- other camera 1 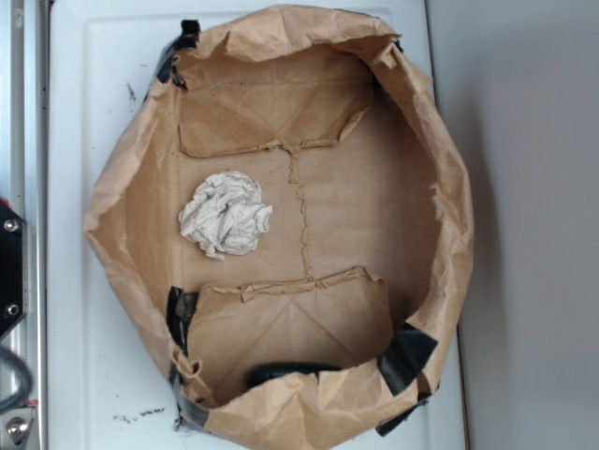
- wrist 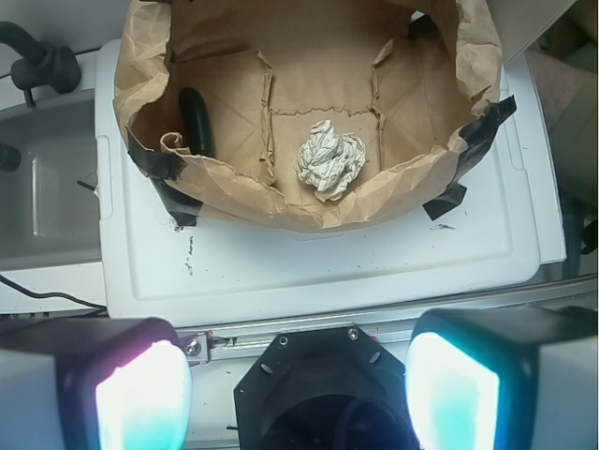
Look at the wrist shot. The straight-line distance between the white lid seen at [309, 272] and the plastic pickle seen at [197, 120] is 168 millimetres.
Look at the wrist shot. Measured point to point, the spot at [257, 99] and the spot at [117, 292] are 224 millimetres apart.
